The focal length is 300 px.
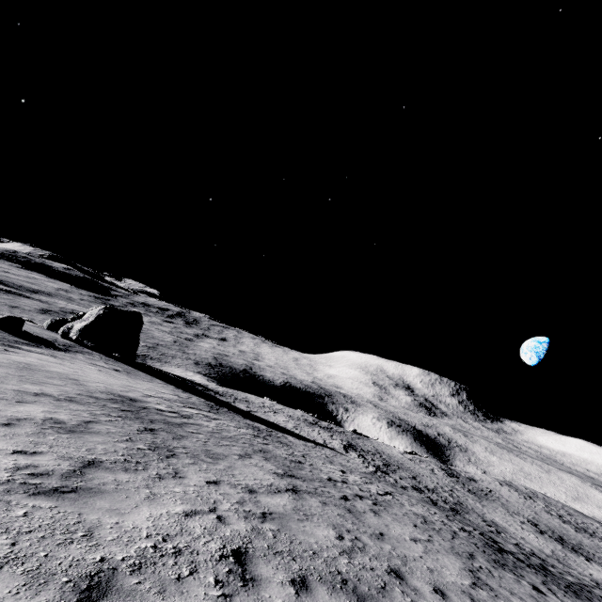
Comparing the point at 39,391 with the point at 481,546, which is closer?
the point at 39,391

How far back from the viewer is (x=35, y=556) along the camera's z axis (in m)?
3.32

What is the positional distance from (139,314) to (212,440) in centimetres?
3245

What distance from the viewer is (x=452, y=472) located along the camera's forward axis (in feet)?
165

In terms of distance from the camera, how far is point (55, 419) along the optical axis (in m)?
8.87

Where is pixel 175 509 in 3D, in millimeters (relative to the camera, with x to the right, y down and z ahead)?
(-2376, 3942, 5695)

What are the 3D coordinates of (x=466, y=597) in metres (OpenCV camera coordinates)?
(3.79, 6.81, 6.91)

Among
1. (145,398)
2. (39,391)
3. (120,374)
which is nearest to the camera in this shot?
(39,391)

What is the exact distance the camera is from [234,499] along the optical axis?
7293 mm

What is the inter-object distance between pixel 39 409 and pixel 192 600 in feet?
29.6

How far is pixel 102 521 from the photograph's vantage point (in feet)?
14.6

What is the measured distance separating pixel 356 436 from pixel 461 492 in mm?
16723

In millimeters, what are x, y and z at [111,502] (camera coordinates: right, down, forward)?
(-3230, 3438, 5129)

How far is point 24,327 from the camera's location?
31.0m

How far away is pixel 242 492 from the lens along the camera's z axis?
807 cm

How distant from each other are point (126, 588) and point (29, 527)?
1589 millimetres

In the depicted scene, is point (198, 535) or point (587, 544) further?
point (587, 544)

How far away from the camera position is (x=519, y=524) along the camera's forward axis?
32.8 metres

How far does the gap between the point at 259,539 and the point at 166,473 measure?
329 cm

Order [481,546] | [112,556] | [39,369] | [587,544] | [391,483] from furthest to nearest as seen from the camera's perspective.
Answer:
1. [587,544]
2. [391,483]
3. [39,369]
4. [481,546]
5. [112,556]

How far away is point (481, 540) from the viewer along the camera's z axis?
1608cm

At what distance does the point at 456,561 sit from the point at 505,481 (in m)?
69.1

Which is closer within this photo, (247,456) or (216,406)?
(247,456)
